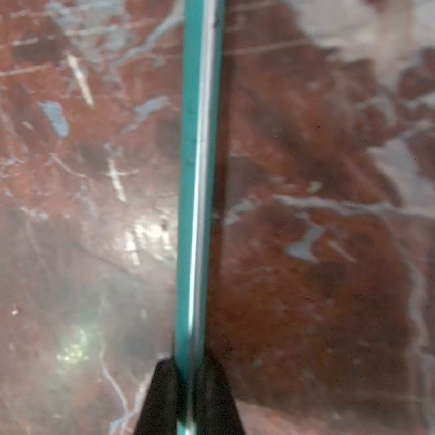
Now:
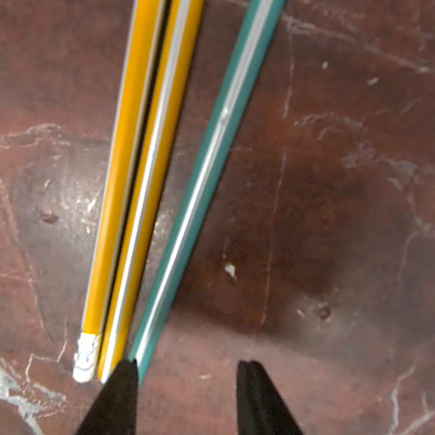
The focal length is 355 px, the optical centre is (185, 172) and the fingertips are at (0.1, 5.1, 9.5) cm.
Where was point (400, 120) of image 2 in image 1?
out of view
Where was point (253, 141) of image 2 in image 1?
out of view
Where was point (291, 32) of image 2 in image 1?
out of view
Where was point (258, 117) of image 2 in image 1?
out of view
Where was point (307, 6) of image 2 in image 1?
out of view
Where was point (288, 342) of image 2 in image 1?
[12, 344]
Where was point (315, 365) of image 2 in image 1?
[44, 359]
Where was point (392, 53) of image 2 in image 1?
out of view
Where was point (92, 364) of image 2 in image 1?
out of view
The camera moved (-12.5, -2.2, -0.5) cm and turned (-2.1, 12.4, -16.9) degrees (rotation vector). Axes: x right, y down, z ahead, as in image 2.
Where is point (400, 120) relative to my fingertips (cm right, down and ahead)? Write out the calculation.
In image 1: out of view, so can't triangulate
Depth ≈ 8.6 cm
Right of the camera = (x - centre x) · depth / focal length = (400 - 185) · 8.6 / 355 = 5.2 cm
Down from the camera = (y - centre y) · depth / focal length = (120 - 172) · 8.6 / 355 = -1.3 cm
Offset = (right, down, depth) - fingertips = (5.2, -1.3, 8.6) - (0.1, 5.1, 9.5) = (5.1, -6.4, -0.9) cm
If I closed now, would that point be between the fingertips? no
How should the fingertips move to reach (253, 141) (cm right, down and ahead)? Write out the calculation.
In image 1: out of view, so can't triangulate
Depth ≈ 9.3 cm
Right of the camera = (x - centre x) · depth / focal length = (253 - 185) · 9.3 / 355 = 1.8 cm
Down from the camera = (y - centre y) · depth / focal length = (141 - 172) · 9.3 / 355 = -0.8 cm
Offset = (right, down, depth) - fingertips = (1.8, -0.8, 9.3) - (0.1, 5.1, 9.5) = (1.7, -5.9, -0.2) cm
If I closed now, would that point be between the fingertips? no
